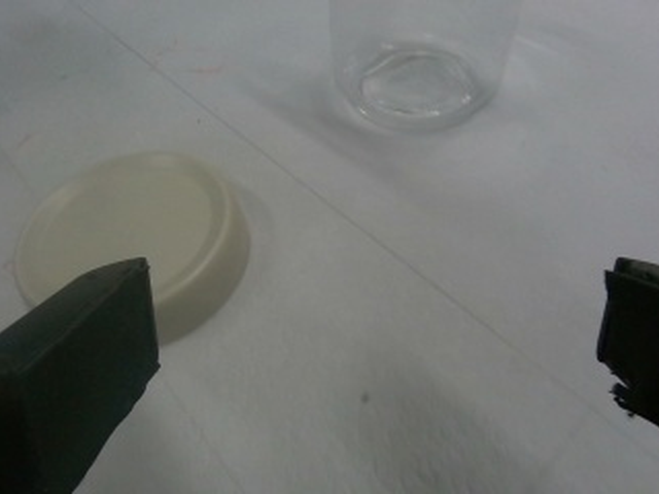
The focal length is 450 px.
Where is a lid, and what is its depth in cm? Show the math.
Position in the image: (134, 237)
Opposite edges: (36, 210), (244, 269)
Apparent size = √((244 - 36)² + (269 - 210)²) = 216 px
True size ≈ 8.5 cm
Distance from the camera = focal length × true size / apparent size = 450 × 8.5 / 216 = 17.7 cm
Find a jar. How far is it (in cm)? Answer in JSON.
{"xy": [419, 71], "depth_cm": 24.7}
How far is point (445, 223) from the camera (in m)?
0.183
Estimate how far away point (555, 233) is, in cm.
17.7
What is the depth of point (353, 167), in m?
0.206
